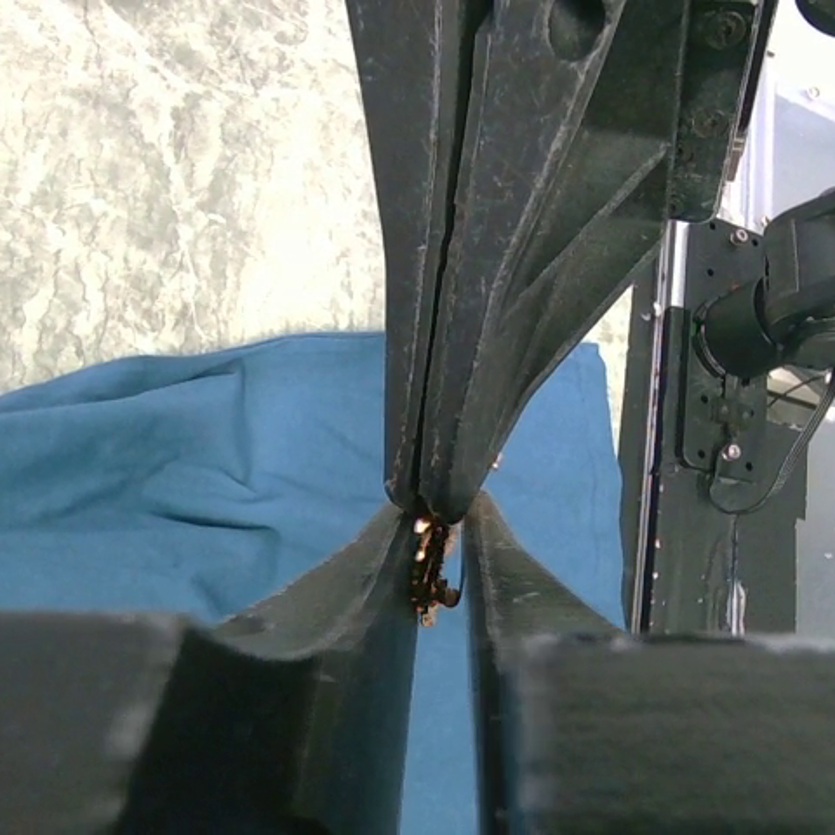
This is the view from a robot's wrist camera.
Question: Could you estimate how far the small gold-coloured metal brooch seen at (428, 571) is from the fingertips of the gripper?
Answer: I estimate 0.026 m.

